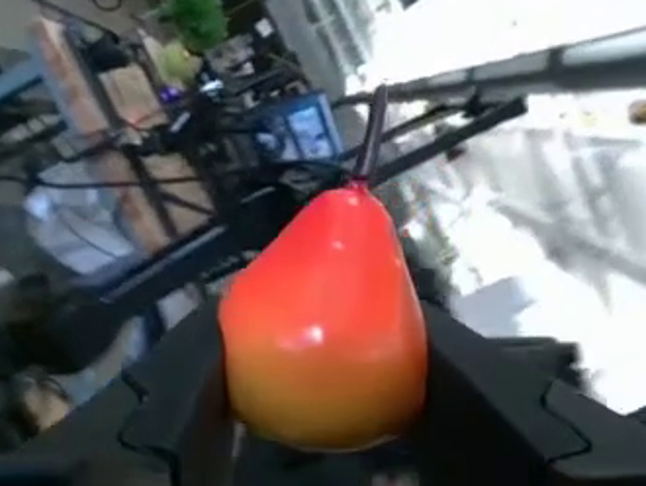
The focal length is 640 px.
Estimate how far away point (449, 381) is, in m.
0.077
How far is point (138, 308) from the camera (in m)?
0.670
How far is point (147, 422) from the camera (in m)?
0.063
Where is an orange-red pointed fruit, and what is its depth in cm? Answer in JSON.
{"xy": [322, 324], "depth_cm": 7.8}
